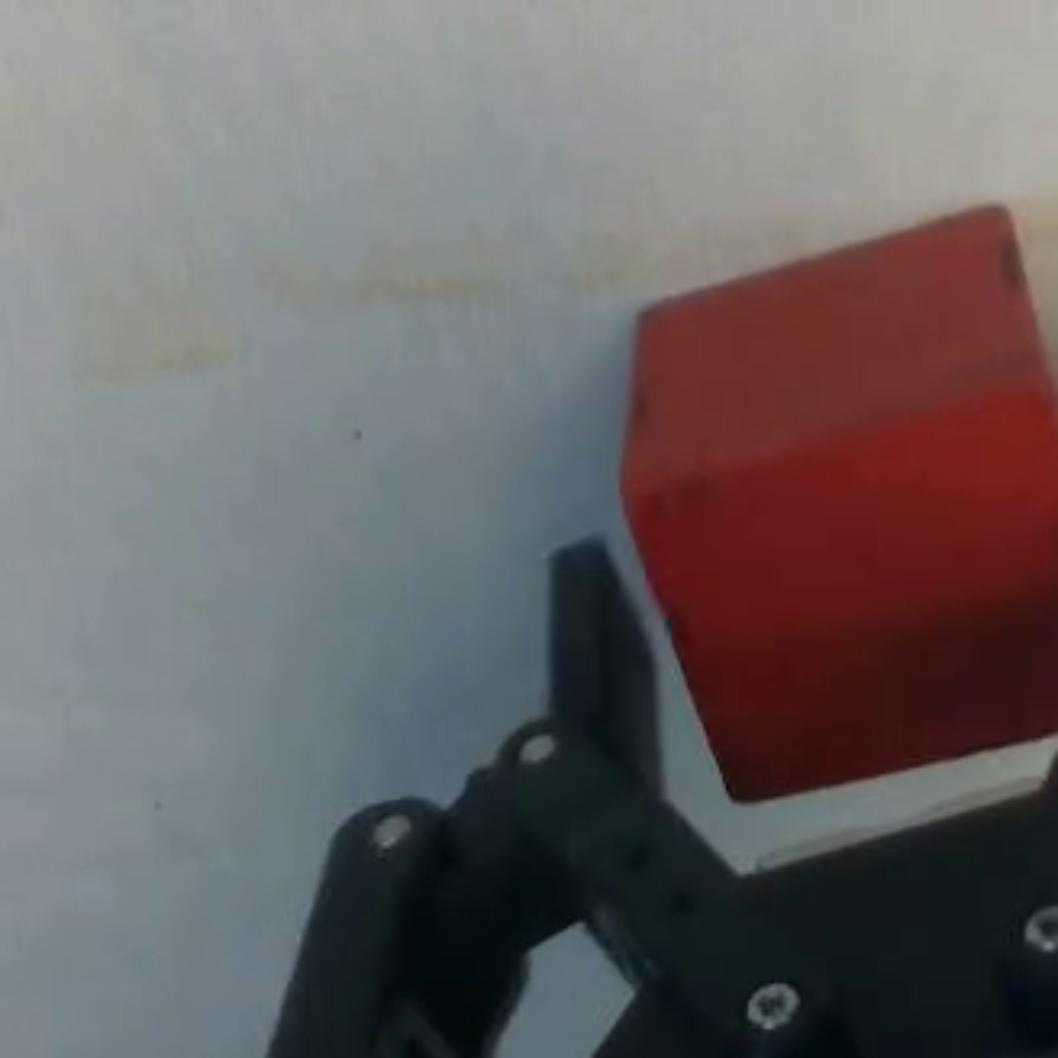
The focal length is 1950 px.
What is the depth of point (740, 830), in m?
0.313
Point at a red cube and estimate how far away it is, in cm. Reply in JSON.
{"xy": [853, 508], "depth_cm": 21.6}
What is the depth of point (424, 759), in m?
0.309
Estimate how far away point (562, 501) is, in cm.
27.8
